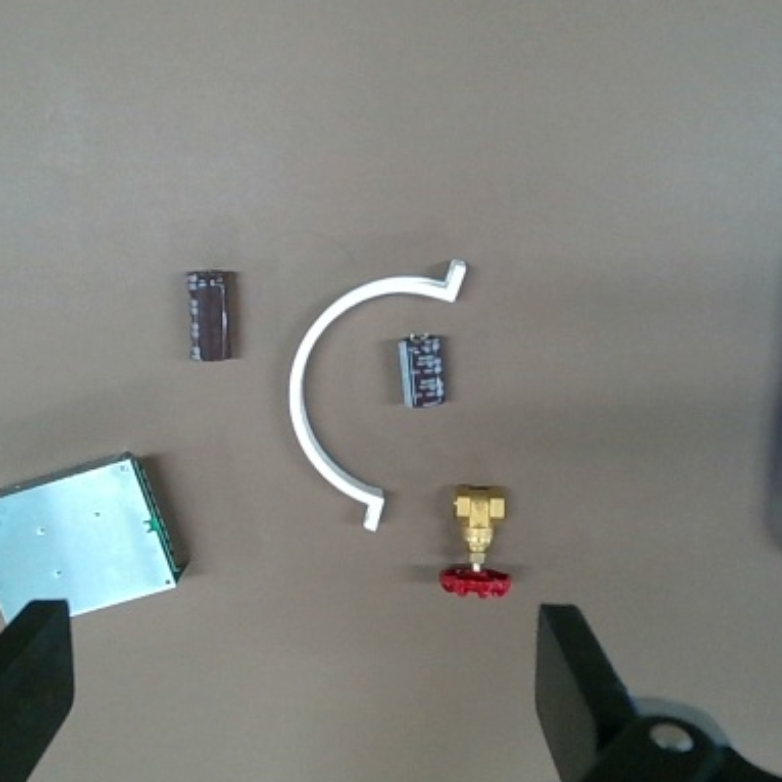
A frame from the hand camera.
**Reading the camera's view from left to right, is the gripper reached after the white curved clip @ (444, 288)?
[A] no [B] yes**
[A]

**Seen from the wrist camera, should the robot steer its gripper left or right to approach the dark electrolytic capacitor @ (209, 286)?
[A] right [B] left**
[B]

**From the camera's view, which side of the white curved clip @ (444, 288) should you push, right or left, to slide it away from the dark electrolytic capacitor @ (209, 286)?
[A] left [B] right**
[A]

